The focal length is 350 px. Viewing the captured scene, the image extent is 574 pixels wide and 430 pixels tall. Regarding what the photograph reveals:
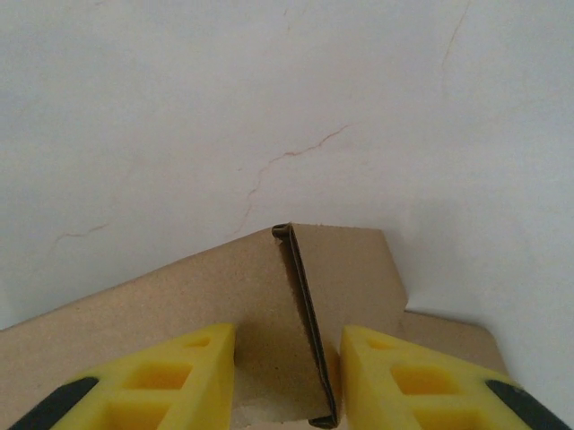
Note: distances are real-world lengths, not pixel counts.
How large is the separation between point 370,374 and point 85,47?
0.39m

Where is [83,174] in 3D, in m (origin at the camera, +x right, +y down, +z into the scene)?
(-0.193, -0.039, 0.336)

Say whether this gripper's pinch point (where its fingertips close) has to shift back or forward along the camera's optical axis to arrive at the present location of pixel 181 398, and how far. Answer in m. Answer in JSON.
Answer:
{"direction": "back", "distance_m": 0.036}

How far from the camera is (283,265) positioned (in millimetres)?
87

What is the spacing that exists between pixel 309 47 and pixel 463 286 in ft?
0.62

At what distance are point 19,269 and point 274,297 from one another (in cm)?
40.1

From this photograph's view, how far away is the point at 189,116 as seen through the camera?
28.9cm

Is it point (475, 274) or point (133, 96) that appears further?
point (133, 96)

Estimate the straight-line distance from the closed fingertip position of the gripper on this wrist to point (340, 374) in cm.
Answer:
1.7

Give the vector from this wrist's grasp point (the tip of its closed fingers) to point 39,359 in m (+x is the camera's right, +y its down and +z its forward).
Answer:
(-0.092, 0.019, 0.034)

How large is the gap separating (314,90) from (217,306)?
195 mm

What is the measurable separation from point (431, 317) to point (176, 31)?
29.4cm

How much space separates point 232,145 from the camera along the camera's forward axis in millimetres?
274

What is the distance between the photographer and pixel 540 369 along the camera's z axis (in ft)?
0.65

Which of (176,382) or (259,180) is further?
(259,180)

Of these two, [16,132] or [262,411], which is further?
[16,132]

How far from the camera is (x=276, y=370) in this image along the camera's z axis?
0.286 feet

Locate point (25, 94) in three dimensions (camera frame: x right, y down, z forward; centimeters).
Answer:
(-27.4, -12.7, 36.8)

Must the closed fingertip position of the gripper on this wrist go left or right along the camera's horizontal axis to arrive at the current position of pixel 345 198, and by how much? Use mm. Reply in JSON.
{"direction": "right", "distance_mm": 40}

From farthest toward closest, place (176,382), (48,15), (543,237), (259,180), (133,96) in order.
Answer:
(48,15)
(133,96)
(259,180)
(543,237)
(176,382)

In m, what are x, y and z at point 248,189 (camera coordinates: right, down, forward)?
(-0.028, -0.019, 0.269)

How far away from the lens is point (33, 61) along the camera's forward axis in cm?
36.4

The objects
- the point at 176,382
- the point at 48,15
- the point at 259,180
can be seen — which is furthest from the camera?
the point at 48,15

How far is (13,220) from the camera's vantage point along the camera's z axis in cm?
37.6

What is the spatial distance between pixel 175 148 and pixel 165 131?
19mm

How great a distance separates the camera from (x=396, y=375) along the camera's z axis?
6.9 cm

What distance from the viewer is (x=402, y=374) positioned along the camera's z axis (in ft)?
0.23
